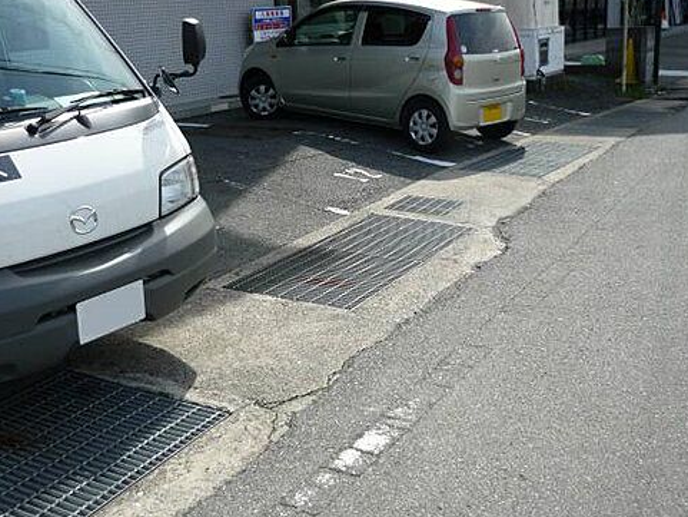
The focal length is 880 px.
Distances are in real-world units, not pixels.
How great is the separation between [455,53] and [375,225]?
3036 millimetres

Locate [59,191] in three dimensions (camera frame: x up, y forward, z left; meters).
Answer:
(0.29, 3.76, 1.23)

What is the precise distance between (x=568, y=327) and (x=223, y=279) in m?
2.35

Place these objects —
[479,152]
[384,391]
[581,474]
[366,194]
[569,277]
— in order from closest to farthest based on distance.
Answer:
[581,474] → [384,391] → [569,277] → [366,194] → [479,152]

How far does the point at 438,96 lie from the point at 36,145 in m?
6.46

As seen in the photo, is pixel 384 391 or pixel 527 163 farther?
pixel 527 163

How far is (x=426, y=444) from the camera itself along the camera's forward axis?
3.85m

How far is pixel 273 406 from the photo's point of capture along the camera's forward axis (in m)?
4.21

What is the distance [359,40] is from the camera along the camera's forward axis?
10.4m

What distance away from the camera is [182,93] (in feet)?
41.4

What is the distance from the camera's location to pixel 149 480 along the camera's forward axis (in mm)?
3587

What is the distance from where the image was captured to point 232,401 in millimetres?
4264

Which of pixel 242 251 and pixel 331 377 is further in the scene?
pixel 242 251

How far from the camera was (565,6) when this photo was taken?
80.9 feet

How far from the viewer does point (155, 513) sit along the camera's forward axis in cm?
336

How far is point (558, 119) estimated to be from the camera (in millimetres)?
13215

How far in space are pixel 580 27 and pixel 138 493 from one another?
24886mm

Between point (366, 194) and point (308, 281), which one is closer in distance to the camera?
point (308, 281)

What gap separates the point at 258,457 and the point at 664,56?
70.0ft

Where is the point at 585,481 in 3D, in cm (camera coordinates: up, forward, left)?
(-89, 353, -96)

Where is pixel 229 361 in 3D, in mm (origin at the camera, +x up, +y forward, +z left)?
(-556, 4720, 618)

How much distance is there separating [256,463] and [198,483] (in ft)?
0.90

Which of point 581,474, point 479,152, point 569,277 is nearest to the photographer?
point 581,474
